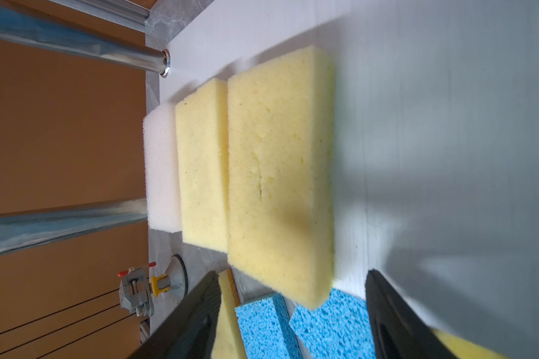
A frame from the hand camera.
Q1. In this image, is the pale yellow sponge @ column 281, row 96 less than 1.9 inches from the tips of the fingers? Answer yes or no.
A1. no

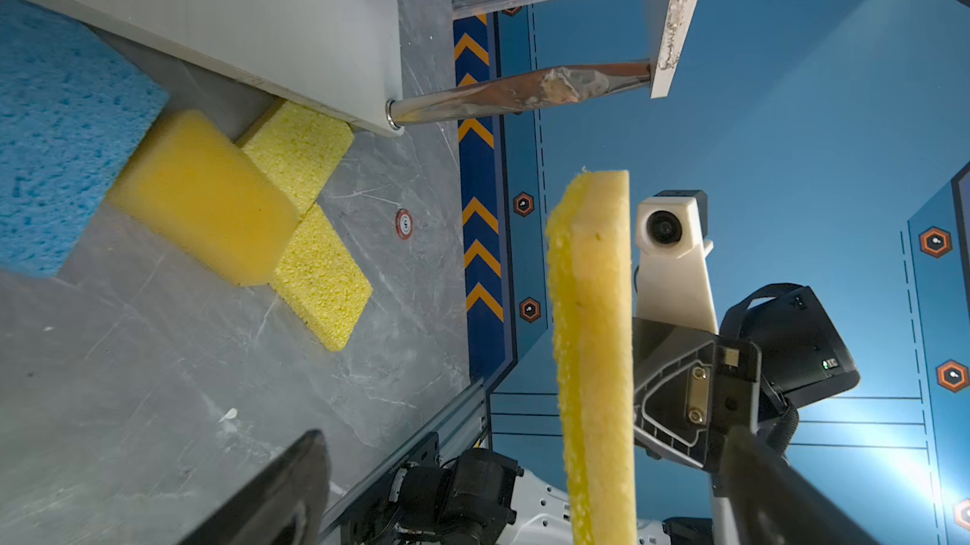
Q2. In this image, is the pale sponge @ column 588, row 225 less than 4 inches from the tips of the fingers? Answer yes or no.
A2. yes

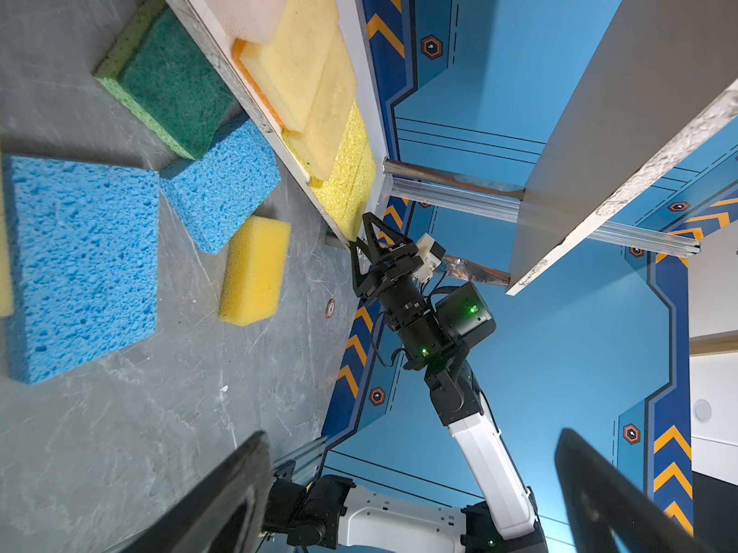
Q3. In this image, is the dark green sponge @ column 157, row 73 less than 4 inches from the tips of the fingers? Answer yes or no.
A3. no

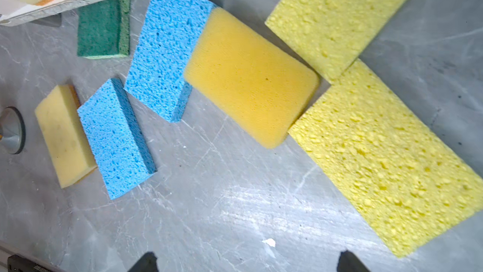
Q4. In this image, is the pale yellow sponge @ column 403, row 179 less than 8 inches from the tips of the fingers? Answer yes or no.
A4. yes

